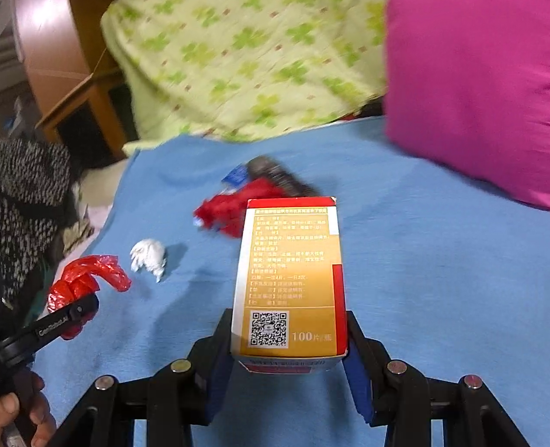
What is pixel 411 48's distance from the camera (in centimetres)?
31.3

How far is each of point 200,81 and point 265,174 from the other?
692mm

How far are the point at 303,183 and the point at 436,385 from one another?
1.043 ft

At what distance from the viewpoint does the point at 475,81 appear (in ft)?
0.77

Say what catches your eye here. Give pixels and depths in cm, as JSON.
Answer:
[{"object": "bag", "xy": [85, 278], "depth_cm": 23.0}, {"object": "white paper ball", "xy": [148, 257], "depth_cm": 36.5}, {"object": "green-patterned quilt", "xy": [246, 39], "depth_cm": 80.4}, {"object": "magenta pillow", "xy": [480, 78], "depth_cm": 22.6}]

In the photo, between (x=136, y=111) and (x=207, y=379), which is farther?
(x=136, y=111)

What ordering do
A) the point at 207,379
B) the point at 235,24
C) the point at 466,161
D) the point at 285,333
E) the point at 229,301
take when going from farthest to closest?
1. the point at 235,24
2. the point at 466,161
3. the point at 229,301
4. the point at 285,333
5. the point at 207,379

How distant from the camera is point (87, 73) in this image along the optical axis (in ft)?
2.35

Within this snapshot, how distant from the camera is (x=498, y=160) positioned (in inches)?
10.22

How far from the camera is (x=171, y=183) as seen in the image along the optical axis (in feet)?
2.03

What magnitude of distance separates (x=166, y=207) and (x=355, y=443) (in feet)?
1.79

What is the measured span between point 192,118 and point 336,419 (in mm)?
1011

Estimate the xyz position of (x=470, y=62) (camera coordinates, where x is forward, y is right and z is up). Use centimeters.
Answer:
(23.0, 24.9, 22.0)

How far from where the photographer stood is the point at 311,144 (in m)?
0.60

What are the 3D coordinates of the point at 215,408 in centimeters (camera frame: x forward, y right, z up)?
(6.6, -1.9, -5.6)

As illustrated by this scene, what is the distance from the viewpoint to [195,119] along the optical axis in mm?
911

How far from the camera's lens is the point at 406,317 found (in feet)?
0.69

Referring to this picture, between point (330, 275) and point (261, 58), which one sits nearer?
point (330, 275)
